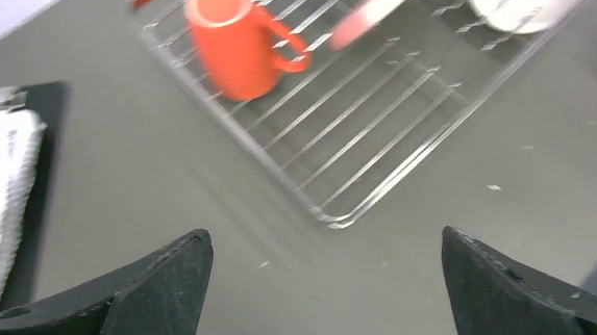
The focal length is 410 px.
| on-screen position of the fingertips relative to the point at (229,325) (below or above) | above |
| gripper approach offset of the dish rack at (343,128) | 261 millimetres |
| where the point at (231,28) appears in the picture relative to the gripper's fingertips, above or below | above |
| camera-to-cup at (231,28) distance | 356 millimetres |
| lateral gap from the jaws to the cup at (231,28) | left by 83 millimetres |
